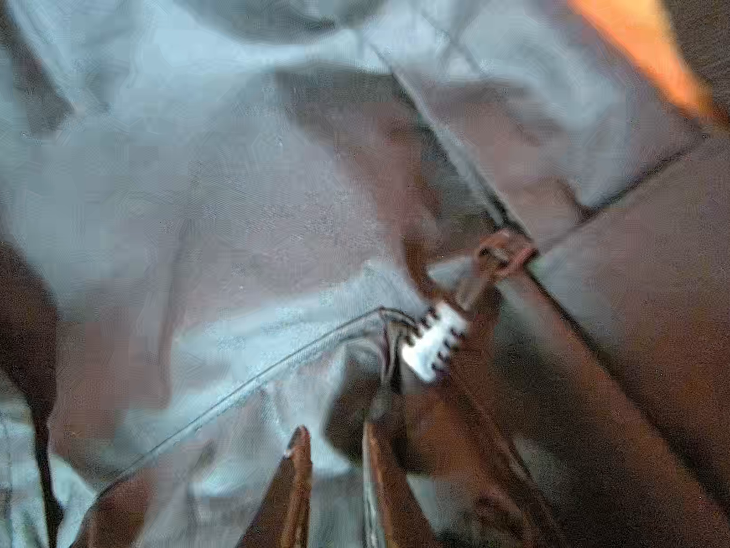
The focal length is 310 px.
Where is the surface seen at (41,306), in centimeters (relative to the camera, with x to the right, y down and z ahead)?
(-21.7, 2.0, 18.8)

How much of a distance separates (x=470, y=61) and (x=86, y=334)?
239mm

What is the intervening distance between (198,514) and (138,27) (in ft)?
0.72

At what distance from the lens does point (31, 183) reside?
183 mm

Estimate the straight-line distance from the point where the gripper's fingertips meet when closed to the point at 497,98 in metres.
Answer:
0.11

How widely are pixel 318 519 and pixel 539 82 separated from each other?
157mm

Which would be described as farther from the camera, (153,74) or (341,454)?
(153,74)

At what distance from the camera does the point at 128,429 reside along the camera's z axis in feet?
0.51

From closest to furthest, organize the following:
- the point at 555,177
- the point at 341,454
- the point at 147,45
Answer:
the point at 555,177 → the point at 341,454 → the point at 147,45

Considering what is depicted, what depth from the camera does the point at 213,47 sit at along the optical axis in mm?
136

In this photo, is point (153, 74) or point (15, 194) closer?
point (153, 74)

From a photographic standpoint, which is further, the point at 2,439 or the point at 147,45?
the point at 2,439

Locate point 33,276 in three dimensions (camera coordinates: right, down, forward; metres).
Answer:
(-0.226, 0.002, 0.190)

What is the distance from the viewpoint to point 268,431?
13.2 cm

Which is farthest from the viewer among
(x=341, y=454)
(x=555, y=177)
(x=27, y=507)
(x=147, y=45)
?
(x=27, y=507)

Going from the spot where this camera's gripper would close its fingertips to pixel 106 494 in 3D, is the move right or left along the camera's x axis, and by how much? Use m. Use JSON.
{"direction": "left", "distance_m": 0.130}

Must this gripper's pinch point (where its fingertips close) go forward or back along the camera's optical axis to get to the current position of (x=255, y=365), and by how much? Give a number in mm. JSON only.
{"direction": "forward", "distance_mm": 41}

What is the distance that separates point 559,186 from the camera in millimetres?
94

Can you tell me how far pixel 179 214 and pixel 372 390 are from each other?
0.428ft

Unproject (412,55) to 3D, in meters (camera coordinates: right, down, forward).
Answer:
(0.016, -0.070, 0.106)

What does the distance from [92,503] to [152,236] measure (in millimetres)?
140

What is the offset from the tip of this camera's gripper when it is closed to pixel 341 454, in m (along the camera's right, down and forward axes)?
(0.000, 0.016, 0.022)

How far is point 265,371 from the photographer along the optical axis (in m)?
0.13

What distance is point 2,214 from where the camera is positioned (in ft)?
0.61

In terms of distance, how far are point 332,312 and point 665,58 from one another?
125 millimetres

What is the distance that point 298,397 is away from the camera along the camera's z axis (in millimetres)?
128

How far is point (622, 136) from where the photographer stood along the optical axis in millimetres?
90
